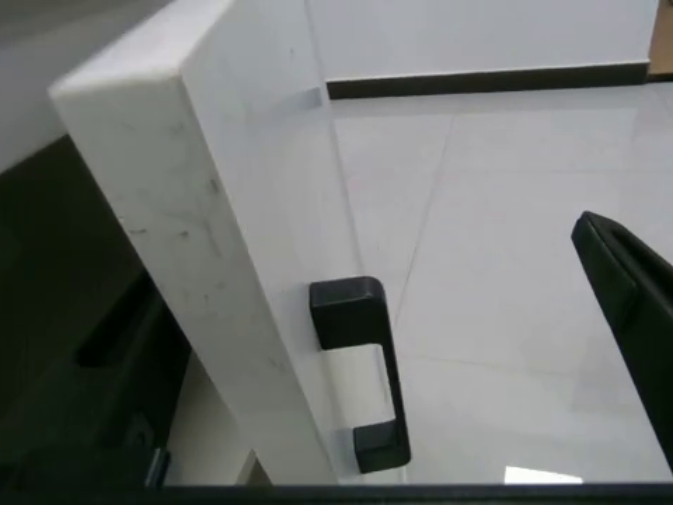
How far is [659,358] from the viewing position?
0.078 meters

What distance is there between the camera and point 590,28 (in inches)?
51.07

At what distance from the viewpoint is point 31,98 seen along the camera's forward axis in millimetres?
224

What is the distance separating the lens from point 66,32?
0.235m

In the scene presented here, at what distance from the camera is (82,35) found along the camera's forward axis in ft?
0.807

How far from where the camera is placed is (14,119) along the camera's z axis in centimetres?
21.8
